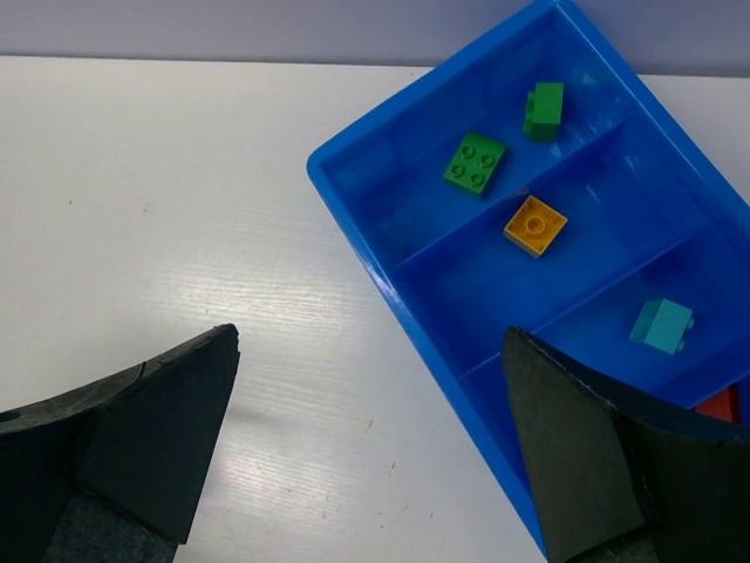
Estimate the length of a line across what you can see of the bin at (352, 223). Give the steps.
True size ≈ 19.7 cm
Edge pixels: (420, 354), (713, 167)
Apparent size = √((713 − 420)² + (354 − 167)²) = 348 px
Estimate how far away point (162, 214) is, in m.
0.413
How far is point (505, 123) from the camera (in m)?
0.361
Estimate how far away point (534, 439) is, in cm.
11.5
